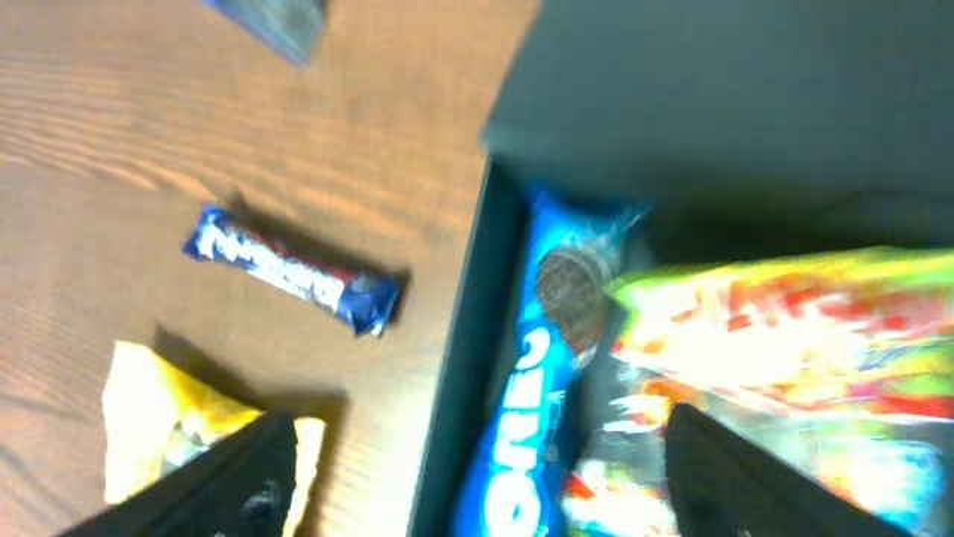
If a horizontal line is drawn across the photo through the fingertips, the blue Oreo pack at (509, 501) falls below it.
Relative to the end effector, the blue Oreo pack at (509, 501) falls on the right.
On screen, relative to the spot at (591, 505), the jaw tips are higher.
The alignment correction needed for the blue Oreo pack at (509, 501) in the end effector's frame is 0.014 meters to the right and 0.094 meters down.
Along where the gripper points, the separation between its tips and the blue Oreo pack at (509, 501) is 0.064 meters.
